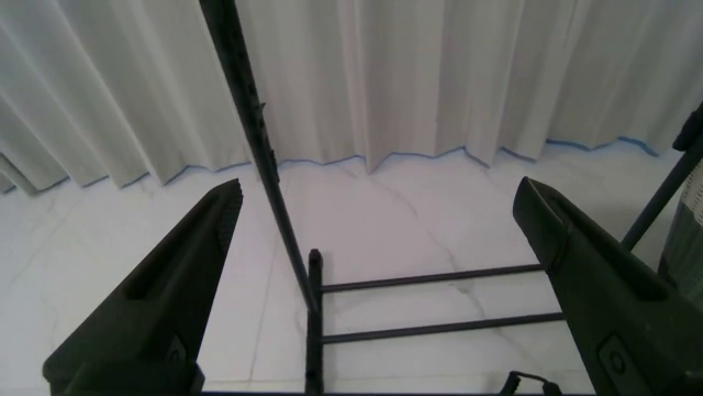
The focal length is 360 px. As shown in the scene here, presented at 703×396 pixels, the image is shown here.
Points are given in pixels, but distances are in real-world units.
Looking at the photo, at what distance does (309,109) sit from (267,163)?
2.546 feet

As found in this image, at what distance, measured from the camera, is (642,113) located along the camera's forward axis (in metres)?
1.247

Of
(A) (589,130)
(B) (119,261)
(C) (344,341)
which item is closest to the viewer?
(C) (344,341)

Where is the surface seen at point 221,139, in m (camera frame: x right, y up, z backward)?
(-0.484, 0.233, -1.331)

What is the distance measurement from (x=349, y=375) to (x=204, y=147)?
975mm

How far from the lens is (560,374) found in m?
0.778

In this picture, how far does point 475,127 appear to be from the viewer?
1.273m

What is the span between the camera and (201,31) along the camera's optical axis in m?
1.021

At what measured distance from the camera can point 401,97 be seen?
122.1cm

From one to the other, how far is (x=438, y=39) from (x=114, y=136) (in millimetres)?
1174

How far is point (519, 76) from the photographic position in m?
1.131

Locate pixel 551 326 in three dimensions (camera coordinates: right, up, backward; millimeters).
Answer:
(488, -302, -855)

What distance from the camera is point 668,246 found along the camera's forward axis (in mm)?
776

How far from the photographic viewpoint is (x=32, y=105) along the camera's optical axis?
118.0 cm

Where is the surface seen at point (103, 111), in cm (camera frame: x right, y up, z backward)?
(-85.8, 31.2, -122.1)

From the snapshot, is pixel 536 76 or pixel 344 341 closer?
pixel 344 341

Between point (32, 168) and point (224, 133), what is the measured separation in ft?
2.513

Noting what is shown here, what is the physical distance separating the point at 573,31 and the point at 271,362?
1.217 m

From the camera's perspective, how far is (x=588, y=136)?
1.294 metres

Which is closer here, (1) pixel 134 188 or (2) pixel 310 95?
(2) pixel 310 95

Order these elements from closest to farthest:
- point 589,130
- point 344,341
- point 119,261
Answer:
point 344,341 → point 119,261 → point 589,130

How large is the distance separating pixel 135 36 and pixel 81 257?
72.8 cm

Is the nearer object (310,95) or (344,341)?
(344,341)
